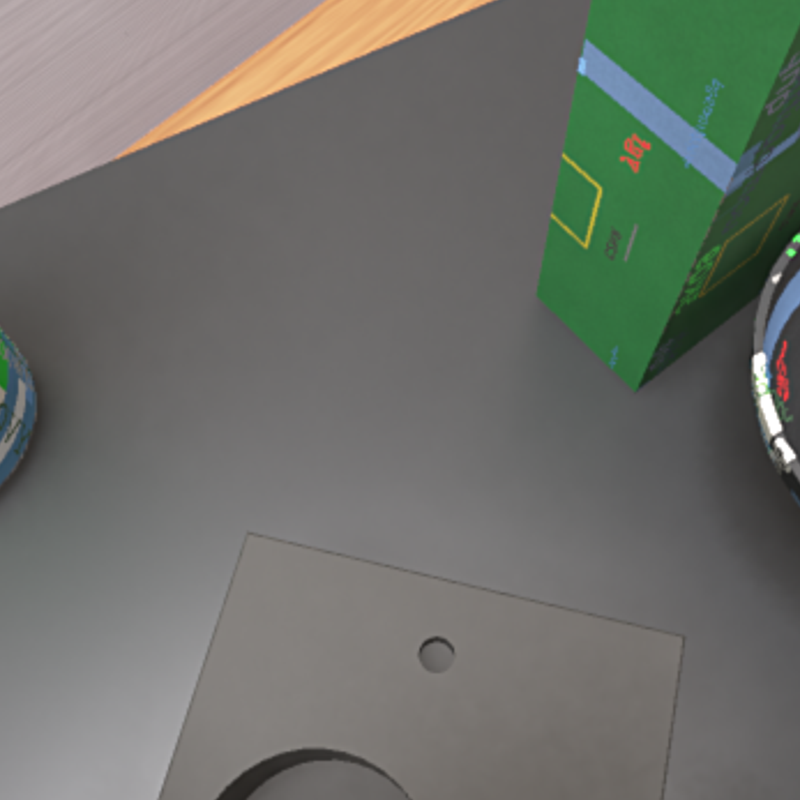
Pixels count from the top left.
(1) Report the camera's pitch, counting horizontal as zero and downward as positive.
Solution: 64°
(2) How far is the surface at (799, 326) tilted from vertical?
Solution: 31°
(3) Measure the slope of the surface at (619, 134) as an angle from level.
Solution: 90°
